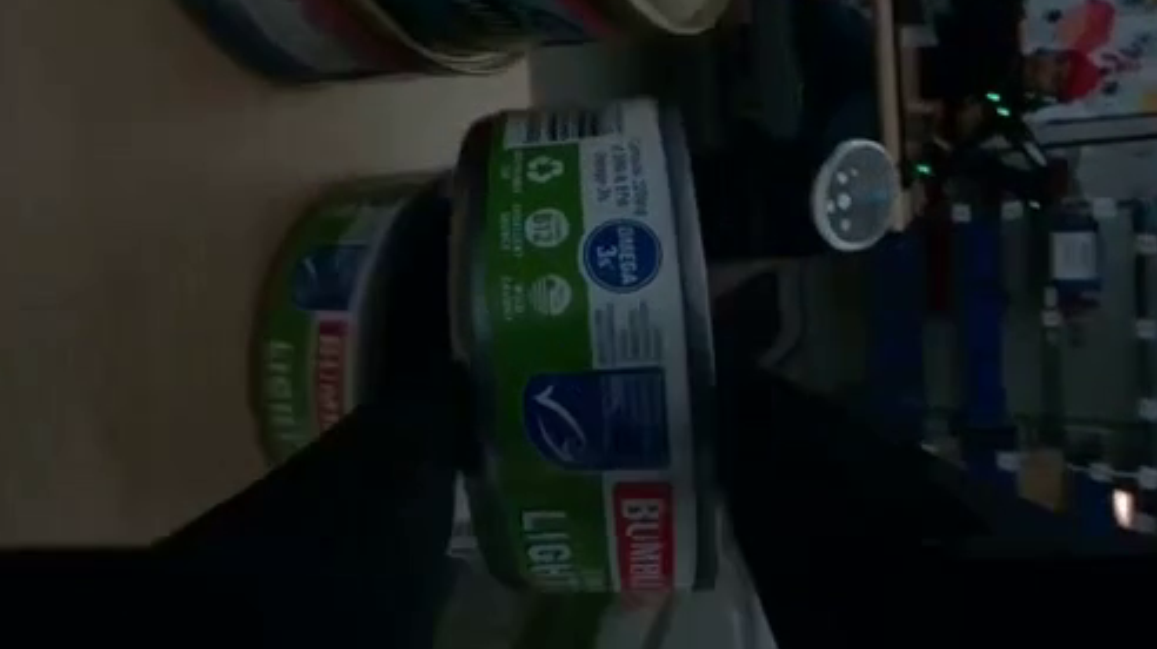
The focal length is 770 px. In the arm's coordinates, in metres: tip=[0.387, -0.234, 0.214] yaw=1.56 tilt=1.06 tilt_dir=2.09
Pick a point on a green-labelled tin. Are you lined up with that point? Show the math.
Green-labelled tin: pixel (584, 351)
Spot straight below the gripper: (330, 367)
Error right in the image ≈ -0.013 m (measured parallel to the ground, though from here the point appears right of the landing spot)
Error up in the image ≈ 0.004 m
Image right, in the arm's axes = (cos(yaw), sin(yaw)) = (cos(1.56), sin(1.56)) = (0.011, 1.000)
Image up, in the arm's axes = (-sin(yaw), cos(yaw)) = (-1.000, 0.011)
Move = error right * image right + error up * image up = -0.013 * (0.011, 1.000) + 0.004 * (-1.000, 0.011) = (-0.004, -0.013) m
New position = tip + move = (0.387, -0.234) + (-0.004, -0.013) = (0.383, -0.247) m
Distance to move = sqrt((-0.004)^2 + (-0.013)^2) = 0.014 m
Lined up (within 0.02 m)? 0.014 < 0.02, so yes
